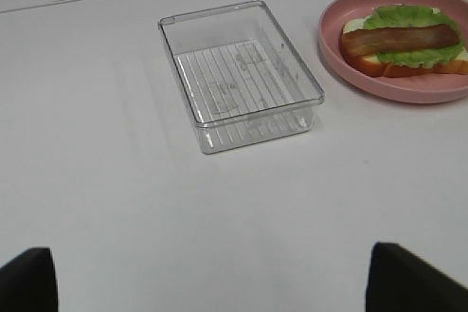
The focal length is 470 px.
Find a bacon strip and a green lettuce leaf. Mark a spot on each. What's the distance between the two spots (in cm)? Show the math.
Bacon strip: at (360, 43), depth ≈ 54.5 cm
Green lettuce leaf: at (396, 14), depth ≈ 57.6 cm
Offset across the image ≈ 6.8 cm
Depth offset = 57.6 − 54.5 = 3.1 cm
Total distance = √(offset across the image² + depth offset²) = √(6.8² + 3.1²) = 7.5 cm
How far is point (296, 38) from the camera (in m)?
0.605
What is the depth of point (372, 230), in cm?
41.3
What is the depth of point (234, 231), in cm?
41.6
